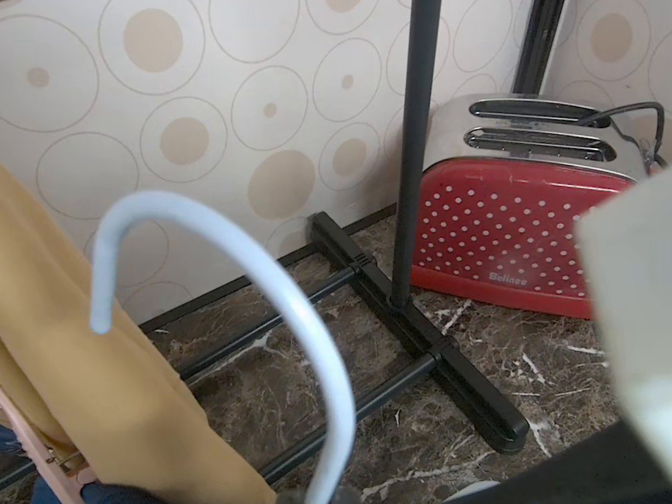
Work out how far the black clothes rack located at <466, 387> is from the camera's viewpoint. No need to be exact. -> 20 inches
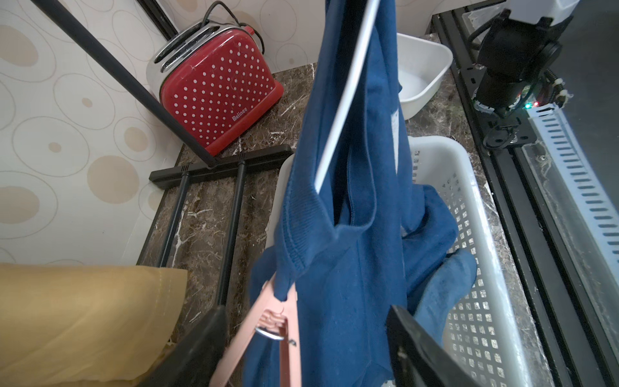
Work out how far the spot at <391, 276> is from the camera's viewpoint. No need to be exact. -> 8 inches
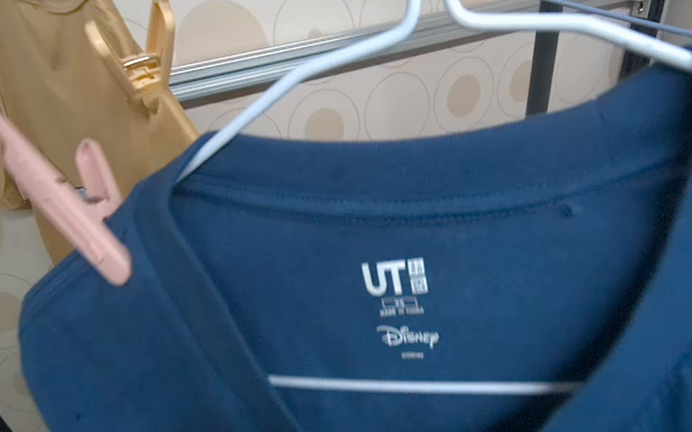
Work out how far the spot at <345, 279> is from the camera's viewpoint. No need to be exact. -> 8 inches
